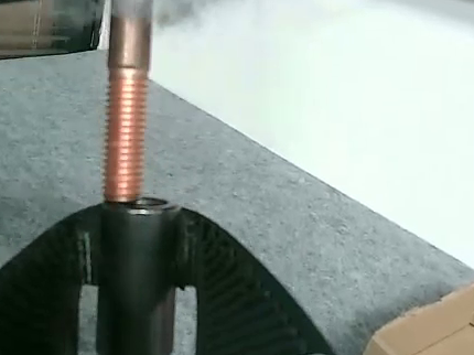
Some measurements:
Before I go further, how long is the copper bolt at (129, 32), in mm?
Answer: 46mm
